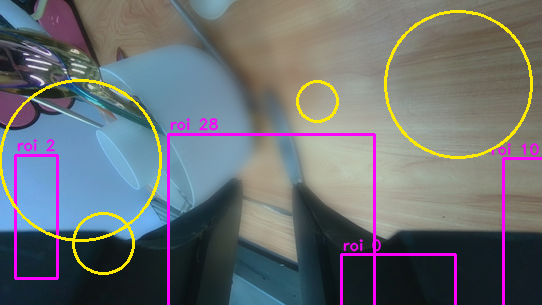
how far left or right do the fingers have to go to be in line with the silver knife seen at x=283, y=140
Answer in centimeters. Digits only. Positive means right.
+1.5
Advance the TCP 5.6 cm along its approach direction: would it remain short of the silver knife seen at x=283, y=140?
Yep
